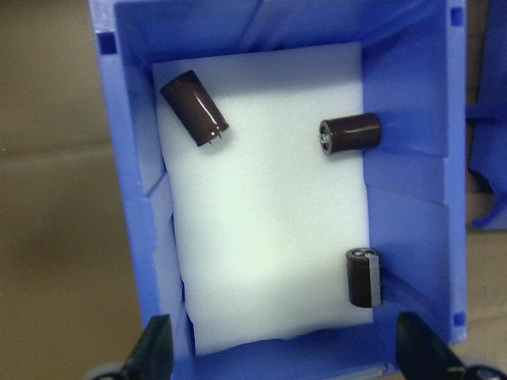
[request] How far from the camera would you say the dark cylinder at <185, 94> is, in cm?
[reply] About 27.8 centimeters
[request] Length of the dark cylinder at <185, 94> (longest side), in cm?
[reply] About 5.3 centimeters
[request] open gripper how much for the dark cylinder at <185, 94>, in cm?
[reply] About 2.9 centimeters
